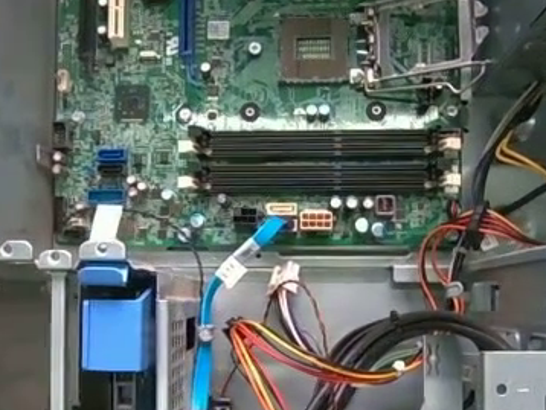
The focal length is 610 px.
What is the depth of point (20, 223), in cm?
33.6
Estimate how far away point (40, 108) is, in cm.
35.9
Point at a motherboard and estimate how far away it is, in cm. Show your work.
Pixel: (266, 61)
Endpoints: (57, 78), (476, 78)
Size in the image = 476 - 57 = 419 px
True size ≈ 25.0 cm
Distance = focal length · true size / size in the image = 610 · 25.0 / 419 = 36.4 cm
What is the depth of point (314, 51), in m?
0.363
